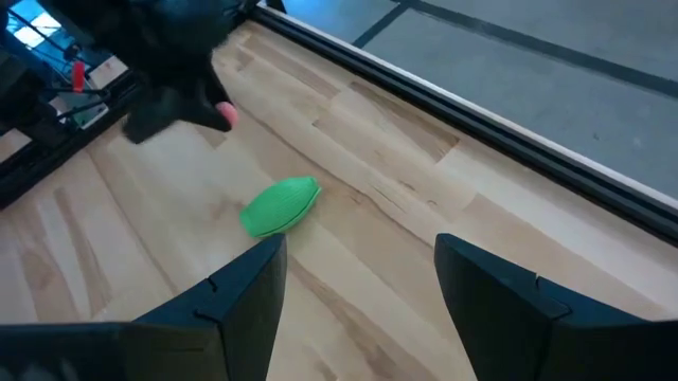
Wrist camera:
| end effector lateral offset to the green pod | left: 7.2 cm |
| the green pod forward distance from tips along the tool axis | 23.1 cm |
